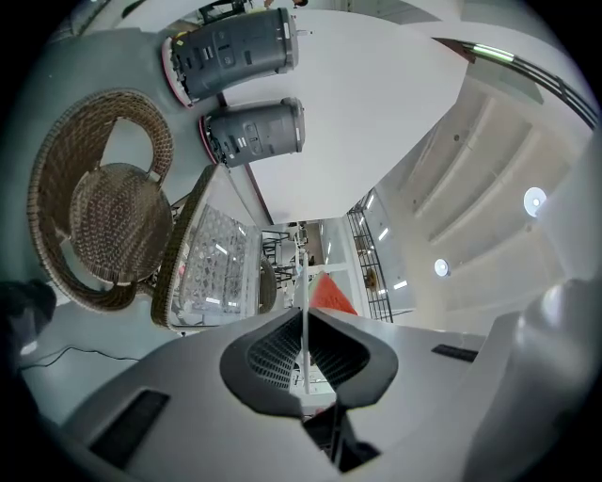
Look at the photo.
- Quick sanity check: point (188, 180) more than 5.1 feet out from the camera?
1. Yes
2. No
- 2.
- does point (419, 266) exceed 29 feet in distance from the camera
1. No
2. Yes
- 1.
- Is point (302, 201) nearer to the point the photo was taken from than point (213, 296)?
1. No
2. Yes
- 1.
